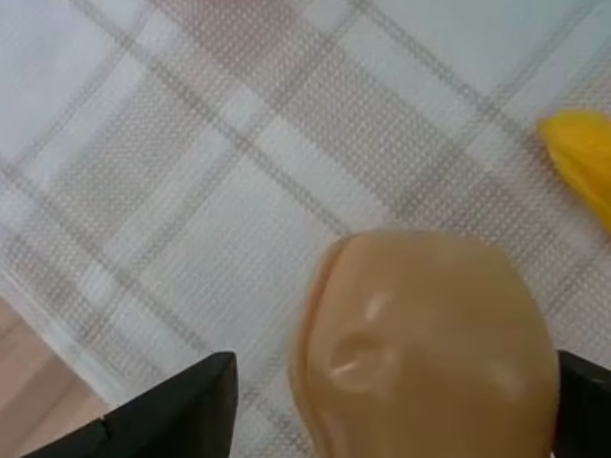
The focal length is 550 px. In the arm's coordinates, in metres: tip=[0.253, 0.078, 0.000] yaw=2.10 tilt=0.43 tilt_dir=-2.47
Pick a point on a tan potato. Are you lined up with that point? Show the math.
Tan potato: pixel (427, 368)
Spot straight below the gripper: (375, 378)
Gap right in the image: about 0.008 m
Gap up in the image: about 0.004 m
Image right, in the arm's axes = (cos(yaw), sin(yaw)) = (cos(2.10), sin(2.10)) = (-0.505, 0.863)
Image up, in the arm's axes = (-sin(yaw), cos(yaw)) = (-0.863, -0.505)
Move = gap right * image right + gap up * image up = 0.008 * (-0.505, 0.863) + 0.004 * (-0.863, -0.505) = (-0.007, 0.005) m
New position = tip + move = (0.253, 0.078) + (-0.007, 0.005) = (0.246, 0.083) m
Length of the move = sqrt((-0.007)^2 + 0.005^2) = 0.009 m
Lined up (within 0.02 m)? 0.009 < 0.02, so yes
